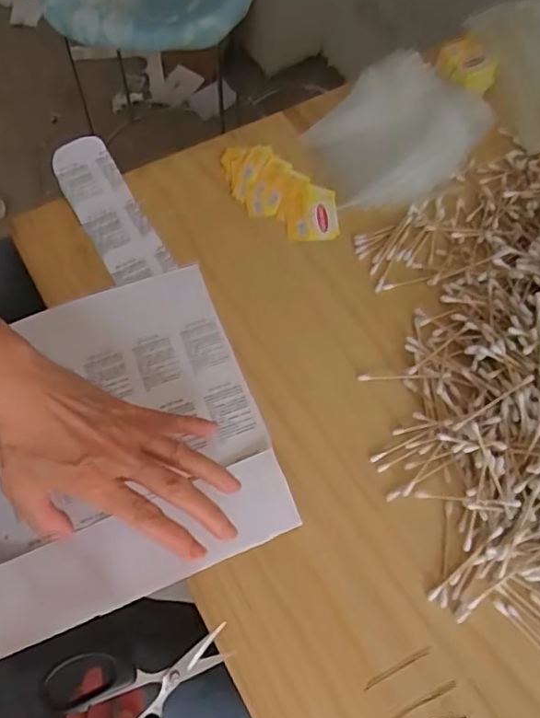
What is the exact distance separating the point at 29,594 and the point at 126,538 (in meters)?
0.074

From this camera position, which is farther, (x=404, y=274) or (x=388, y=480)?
(x=404, y=274)

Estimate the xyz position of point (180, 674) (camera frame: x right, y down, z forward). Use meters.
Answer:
(-0.054, 0.190, 0.353)

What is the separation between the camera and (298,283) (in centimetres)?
49.3

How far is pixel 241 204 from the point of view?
1.707 ft

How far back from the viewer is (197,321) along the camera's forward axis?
0.473 m

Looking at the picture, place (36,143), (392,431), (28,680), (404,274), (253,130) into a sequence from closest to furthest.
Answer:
(28,680), (392,431), (404,274), (253,130), (36,143)

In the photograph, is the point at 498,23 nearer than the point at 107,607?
No

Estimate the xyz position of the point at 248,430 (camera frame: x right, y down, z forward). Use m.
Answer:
(-0.017, 0.054, 0.441)

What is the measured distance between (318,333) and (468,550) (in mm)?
195

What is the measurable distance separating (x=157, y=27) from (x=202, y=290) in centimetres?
42.8

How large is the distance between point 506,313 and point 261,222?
0.221 m

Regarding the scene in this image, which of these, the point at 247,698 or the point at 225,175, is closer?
the point at 247,698

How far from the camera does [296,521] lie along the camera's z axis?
40.8 centimetres

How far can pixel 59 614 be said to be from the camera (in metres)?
0.382

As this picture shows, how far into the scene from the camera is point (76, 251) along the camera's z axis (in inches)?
19.15

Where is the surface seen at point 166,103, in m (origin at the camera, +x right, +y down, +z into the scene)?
(-0.214, -0.528, 1.178)

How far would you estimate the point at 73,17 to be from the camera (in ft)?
2.272

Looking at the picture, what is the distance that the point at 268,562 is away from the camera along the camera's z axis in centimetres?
40.6

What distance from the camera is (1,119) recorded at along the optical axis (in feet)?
3.883

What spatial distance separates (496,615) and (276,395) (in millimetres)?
215

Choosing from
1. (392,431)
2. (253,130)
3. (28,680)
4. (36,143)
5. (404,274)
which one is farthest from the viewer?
(36,143)

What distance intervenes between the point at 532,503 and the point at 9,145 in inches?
44.49
